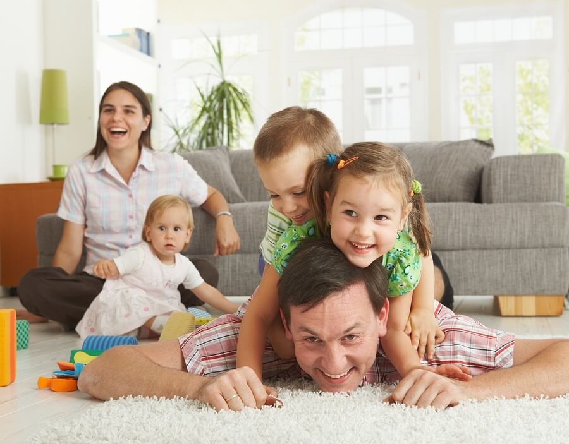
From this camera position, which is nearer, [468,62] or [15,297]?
[15,297]

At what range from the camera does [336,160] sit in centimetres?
151

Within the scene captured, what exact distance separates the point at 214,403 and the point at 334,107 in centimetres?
713

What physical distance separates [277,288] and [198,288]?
1540 mm

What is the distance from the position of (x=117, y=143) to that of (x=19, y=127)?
224 cm

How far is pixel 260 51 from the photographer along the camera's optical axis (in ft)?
27.1

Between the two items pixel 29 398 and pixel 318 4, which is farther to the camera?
pixel 318 4

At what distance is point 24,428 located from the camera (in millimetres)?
1449

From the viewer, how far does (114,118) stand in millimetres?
3086

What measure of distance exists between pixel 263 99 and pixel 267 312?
6940 mm

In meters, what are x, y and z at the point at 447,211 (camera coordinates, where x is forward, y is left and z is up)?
(3.34, -0.76, 0.05)

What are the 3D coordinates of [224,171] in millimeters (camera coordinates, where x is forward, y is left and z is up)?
(4117, 349, 292)

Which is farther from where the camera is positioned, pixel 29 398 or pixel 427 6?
pixel 427 6

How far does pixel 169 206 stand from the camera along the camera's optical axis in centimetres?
289

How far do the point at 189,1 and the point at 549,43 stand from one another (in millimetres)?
4122

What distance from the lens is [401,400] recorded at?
1.42m

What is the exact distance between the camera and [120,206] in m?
3.13

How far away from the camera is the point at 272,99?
8289mm

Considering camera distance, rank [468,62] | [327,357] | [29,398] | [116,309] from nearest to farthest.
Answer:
[327,357], [29,398], [116,309], [468,62]

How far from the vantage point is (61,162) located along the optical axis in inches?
211

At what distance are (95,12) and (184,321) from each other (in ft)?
12.1

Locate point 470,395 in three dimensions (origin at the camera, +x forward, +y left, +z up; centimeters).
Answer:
(143, -37, -35)

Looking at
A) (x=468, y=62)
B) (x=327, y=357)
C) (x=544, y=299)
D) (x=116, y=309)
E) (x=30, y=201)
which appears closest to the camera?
(x=327, y=357)
